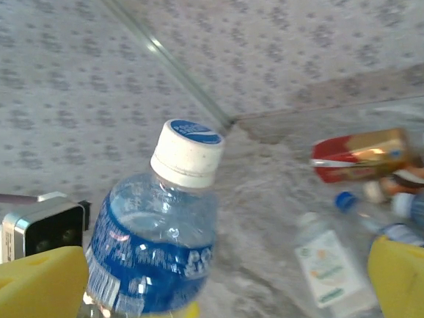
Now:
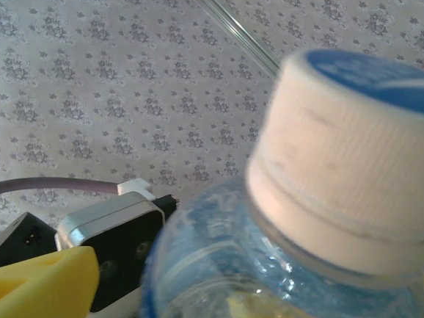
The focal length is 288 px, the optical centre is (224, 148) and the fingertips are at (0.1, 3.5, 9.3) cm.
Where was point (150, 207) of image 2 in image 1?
[75, 204]
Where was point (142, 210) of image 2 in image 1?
[69, 206]
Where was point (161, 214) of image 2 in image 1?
[82, 208]
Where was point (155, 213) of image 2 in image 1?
[78, 208]
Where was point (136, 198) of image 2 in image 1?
[63, 200]
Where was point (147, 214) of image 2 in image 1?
[73, 208]
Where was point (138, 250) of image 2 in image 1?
[64, 236]
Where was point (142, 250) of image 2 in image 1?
[67, 236]
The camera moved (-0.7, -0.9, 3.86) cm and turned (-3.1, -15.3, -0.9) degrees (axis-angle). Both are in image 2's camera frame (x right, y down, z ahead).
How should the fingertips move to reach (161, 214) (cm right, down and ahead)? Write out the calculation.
Match in image 1: (82, 208)
Lens distortion: small
Corrected for the turn = (82, 208) rotated by (3.1, 15.3, 0.9) degrees = (168, 186)
Shift in y = 186 − 214 = -28 px
Pixels from centre = 186 − 148 = 38 px
Depth = (focal length × move down − pixels from centre × move ahead) ÷ shift = (288 × (-0.9) − 38 × 3.86) ÷ (-28) = (-259.2 − 146.68) ÷ (-28) = -405.88 ÷ (-28) = 14.5 cm
Right of the camera = (x − centre x) × depth ÷ focal length = (161 − 224) × 14.5 ÷ 288 = -3.2 cm
Down from the camera = (y − centre y) × depth ÷ focal length = (214 − 148) × 14.5 ÷ 288 = 3.3 cm
From the fingertips = (right, down, depth) − fingertips = (-3.2, 3.3, 14.5) − (0.1, 3.5, 9.3) = (-3.3, -0.2, 5.2) cm
Would closing now pinch that exact spot? no
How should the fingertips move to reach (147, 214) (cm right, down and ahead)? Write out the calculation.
Match in image 1: (73, 208)
Lens distortion: small
Corrected for the turn = (73, 208) rotated by (3.1, 15.3, 0.9) degrees = (161, 185)
Shift in y = 185 − 214 = -29 px
Pixels from centre = 185 − 148 = 37 px
Depth = (focal length × move down − pixels from centre × move ahead) ÷ shift = (288 × (-0.9) − 37 × 3.86) ÷ (-29) = (-259.2 − 142.82) ÷ (-29) = -402.02 ÷ (-29) = 13.9 cm
Right of the camera = (x − centre x) × depth ÷ focal length = (147 − 224) × 13.9 ÷ 288 = -3.7 cm
Down from the camera = (y − centre y) × depth ÷ focal length = (214 − 148) × 13.9 ÷ 288 = 3.2 cm
From the fingertips = (right, down, depth) − fingertips = (-3.7, 3.2, 13.9) − (0.1, 3.5, 9.3) = (-3.8, -0.3, 4.6) cm
Would closing now pinch that exact spot? no
